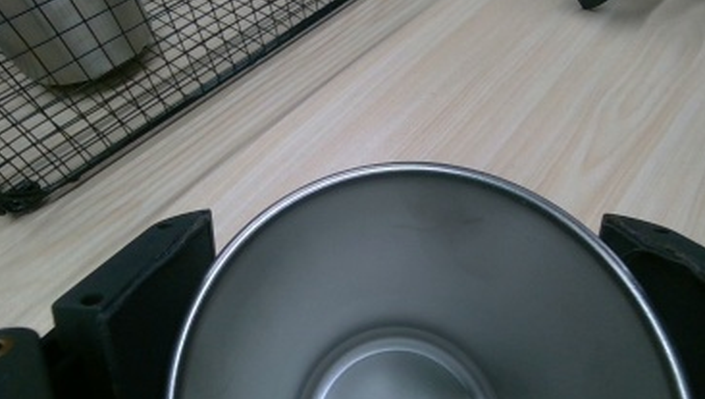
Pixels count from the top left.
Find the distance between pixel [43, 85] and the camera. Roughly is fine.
Around 11 in.
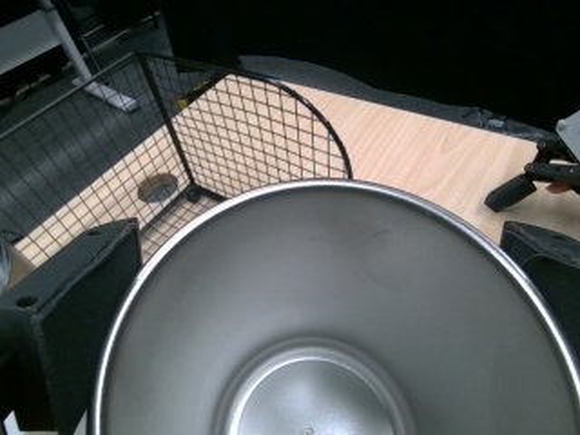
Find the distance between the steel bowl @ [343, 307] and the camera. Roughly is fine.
Around 4 in.
